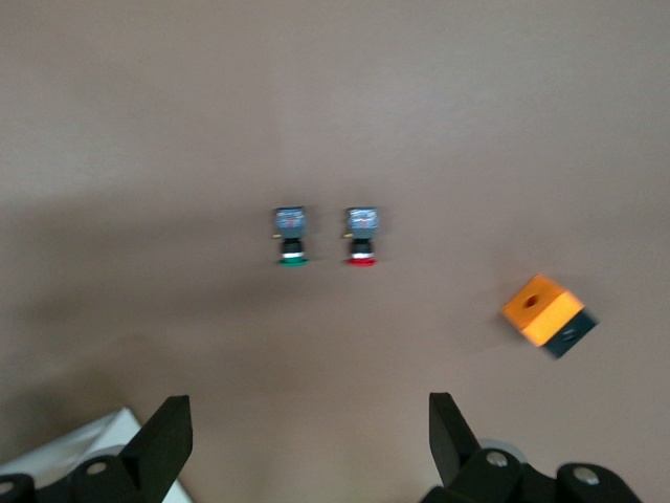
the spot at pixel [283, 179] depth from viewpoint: 21.4 in.
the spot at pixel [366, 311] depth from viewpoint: 23.2 in.
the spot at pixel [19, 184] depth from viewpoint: 21.6 in.
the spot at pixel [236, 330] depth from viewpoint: 23.5 in.
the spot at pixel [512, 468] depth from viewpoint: 3.9 in.
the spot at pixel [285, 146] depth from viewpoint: 21.0 in.
